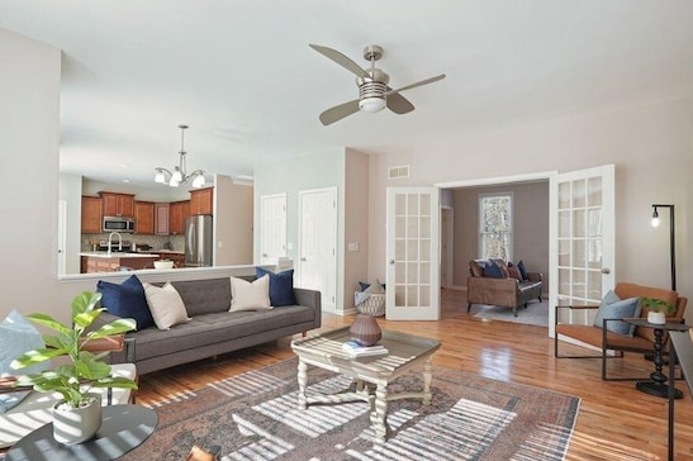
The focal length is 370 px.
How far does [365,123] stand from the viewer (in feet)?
16.0

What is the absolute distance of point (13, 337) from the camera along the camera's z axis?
175 cm

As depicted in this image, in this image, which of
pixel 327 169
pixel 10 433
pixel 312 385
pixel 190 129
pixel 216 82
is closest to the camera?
pixel 10 433

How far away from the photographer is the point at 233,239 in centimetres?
832

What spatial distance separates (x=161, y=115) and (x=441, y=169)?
393cm

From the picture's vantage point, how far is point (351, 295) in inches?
242

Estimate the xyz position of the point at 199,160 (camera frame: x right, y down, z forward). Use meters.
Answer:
(-2.73, -1.30, 6.86)

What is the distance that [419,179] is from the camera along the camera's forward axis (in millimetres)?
5982

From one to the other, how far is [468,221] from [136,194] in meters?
8.57

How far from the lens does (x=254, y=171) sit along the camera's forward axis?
24.7 feet

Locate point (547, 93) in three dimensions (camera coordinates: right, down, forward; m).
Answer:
(2.06, -1.41, 3.94)

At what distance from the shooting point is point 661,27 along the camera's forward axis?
9.06 ft

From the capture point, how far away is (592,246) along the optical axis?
14.4 feet

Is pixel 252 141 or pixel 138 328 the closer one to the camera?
pixel 138 328

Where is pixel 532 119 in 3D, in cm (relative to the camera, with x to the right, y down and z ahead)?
(231, -137, 475)

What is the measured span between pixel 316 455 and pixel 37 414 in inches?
53.5

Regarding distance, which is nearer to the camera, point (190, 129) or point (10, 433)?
point (10, 433)

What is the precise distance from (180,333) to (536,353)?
3.57 meters

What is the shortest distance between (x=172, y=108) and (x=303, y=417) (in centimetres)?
364

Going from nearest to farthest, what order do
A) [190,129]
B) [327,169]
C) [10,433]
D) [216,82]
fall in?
[10,433] < [216,82] < [190,129] < [327,169]

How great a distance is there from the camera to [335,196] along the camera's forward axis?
6098mm

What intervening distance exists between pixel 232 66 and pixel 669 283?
494 cm

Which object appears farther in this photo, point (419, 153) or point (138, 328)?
point (419, 153)
